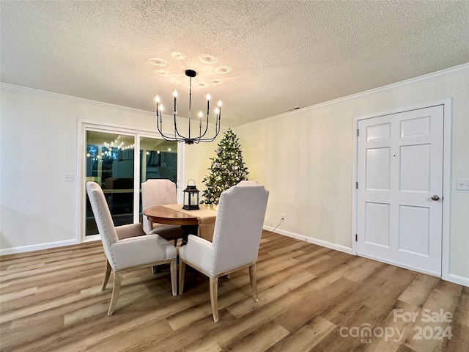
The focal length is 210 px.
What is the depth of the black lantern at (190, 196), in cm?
254.9
